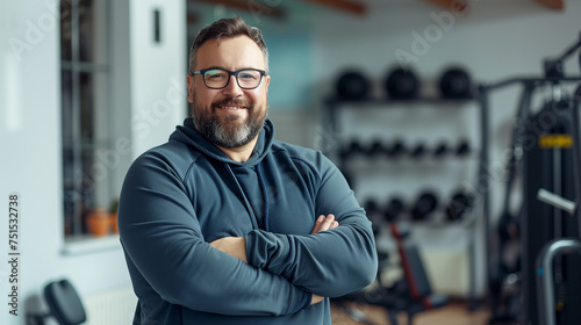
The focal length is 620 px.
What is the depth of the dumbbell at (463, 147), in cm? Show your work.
Opposite edges: (462, 139), (462, 155)
Actual size: about 13.3 cm
Apparent size = 155 - 139 = 16 px
Distance from the camera = focal length * actual size / apparent size = 620 * 13.3 / 16 = 515.4 cm
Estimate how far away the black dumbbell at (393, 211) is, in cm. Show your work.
Opposite edges: (400, 198), (386, 221)
Actual size: about 23.2 cm
Apparent size = sqrt((400 - 386)^2 + (221 - 198)^2) = 27 px
Distance from the camera = focal length * actual size / apparent size = 620 * 23.2 / 27 = 532.7 cm
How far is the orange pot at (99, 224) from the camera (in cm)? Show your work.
Opposite edges: (98, 208), (98, 237)
Actual size: about 15.5 cm
Apparent size = 237 - 208 = 29 px
Distance from the camera = focal length * actual size / apparent size = 620 * 15.5 / 29 = 331.4 cm
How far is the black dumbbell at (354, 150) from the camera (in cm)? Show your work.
Opposite edges: (339, 156), (364, 147)
Actual size: about 24.4 cm
Apparent size = sqrt((364 - 339)^2 + (156 - 147)^2) = 27 px
Distance from the camera = focal length * actual size / apparent size = 620 * 24.4 / 27 = 560.3 cm
